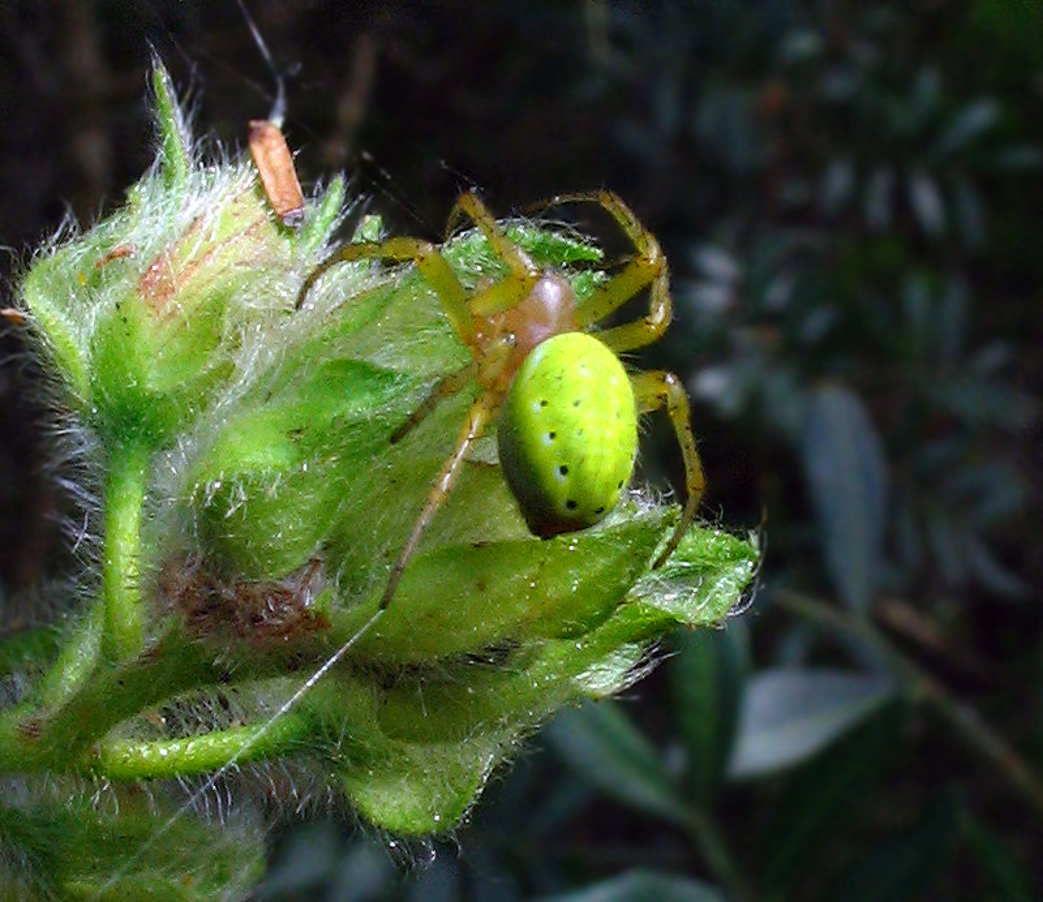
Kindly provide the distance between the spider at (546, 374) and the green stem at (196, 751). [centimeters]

1.4 cm

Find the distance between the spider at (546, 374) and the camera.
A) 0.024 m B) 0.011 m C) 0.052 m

C) 0.052 m

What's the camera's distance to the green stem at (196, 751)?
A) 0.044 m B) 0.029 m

A) 0.044 m

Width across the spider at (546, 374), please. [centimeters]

1.1 cm

